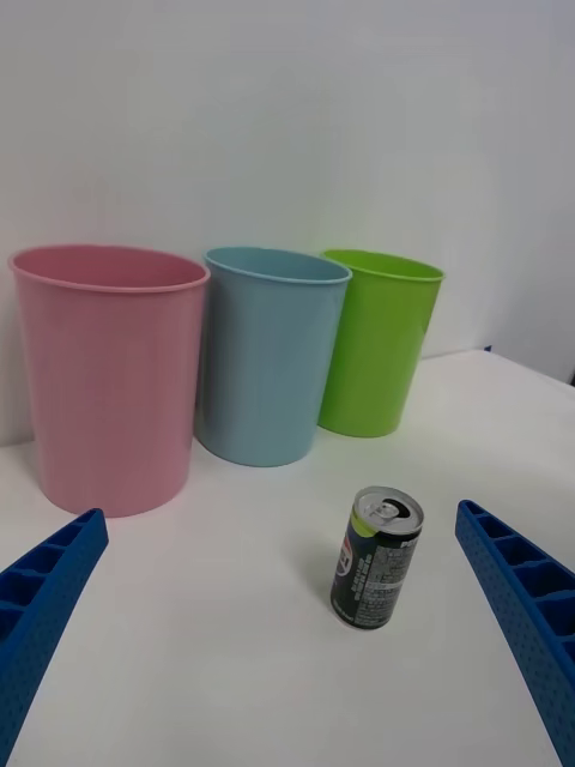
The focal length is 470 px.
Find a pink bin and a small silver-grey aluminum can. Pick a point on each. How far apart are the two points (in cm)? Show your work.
Pink bin: pixel (112, 372), depth ≈ 37.7 cm
Small silver-grey aluminum can: pixel (375, 559), depth ≈ 33.8 cm
Offset in the image plane ≈ 24.5 cm
Depth offset = 37.7 - 33.8 = 3.9 cm
Total distance = sqrt(offset in the image plane^2 + depth offset^2) = sqrt(24.5^2 + 3.9^2) = 24.8 cm
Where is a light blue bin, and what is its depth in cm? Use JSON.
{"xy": [265, 351], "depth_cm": 48.5}
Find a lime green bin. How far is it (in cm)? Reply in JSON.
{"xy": [377, 339], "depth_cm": 57.7}
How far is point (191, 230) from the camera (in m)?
0.539
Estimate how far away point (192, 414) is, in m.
0.472
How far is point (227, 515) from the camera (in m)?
0.468
